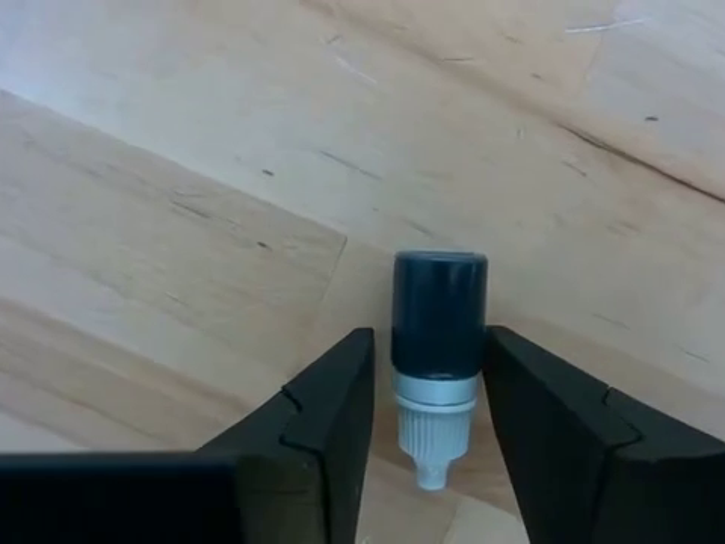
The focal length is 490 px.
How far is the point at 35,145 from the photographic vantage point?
0.370 ft

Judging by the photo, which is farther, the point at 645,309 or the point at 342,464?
the point at 645,309

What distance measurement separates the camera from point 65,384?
11.8 cm

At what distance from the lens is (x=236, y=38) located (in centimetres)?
10.6

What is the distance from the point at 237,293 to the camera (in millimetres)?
112

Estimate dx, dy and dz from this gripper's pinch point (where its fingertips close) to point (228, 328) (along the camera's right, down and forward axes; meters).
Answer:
(-0.047, -0.005, 0.005)

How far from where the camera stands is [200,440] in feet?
0.382

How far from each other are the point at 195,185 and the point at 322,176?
28mm

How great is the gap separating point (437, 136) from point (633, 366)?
0.066m

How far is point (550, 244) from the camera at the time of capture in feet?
0.340

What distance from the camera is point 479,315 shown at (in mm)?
93

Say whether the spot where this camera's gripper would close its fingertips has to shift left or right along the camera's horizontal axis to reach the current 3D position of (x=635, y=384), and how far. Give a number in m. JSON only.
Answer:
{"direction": "right", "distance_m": 0.043}

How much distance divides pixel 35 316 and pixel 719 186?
0.155 m

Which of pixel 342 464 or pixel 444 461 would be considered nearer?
pixel 342 464

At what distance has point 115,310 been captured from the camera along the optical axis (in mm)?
115

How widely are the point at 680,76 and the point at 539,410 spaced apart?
77 millimetres

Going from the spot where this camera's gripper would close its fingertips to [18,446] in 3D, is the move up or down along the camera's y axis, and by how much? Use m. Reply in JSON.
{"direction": "down", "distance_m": 0.024}

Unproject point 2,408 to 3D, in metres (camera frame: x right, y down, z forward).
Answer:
(-0.085, 0.032, 0.120)

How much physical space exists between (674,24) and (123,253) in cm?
12.8

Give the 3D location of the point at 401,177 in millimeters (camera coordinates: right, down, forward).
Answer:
(8, -20, 106)

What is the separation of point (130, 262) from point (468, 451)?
8.8cm

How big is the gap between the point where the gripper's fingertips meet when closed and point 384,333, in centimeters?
1.3

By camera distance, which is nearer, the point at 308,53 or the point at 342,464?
the point at 342,464

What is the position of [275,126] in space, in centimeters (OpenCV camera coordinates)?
(-1.9, -3.1, 10.7)

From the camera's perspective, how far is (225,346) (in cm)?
11.3
